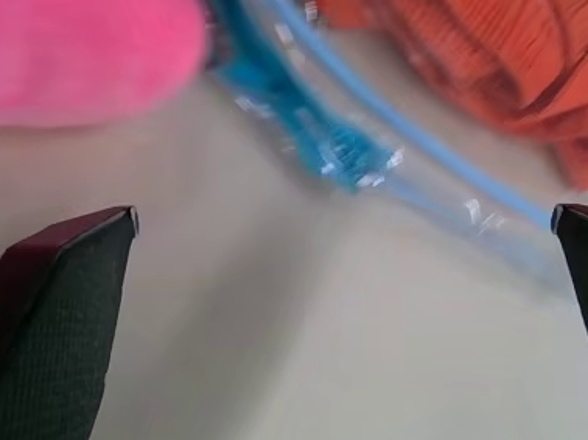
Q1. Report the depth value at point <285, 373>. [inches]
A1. roughly 6 in

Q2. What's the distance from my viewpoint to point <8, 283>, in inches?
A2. roughly 3 in

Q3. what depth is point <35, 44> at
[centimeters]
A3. roughly 11 cm

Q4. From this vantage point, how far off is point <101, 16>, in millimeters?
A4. roughly 111 mm

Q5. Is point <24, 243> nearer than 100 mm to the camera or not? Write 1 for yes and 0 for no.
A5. 1

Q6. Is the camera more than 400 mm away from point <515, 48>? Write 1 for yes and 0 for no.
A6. 0

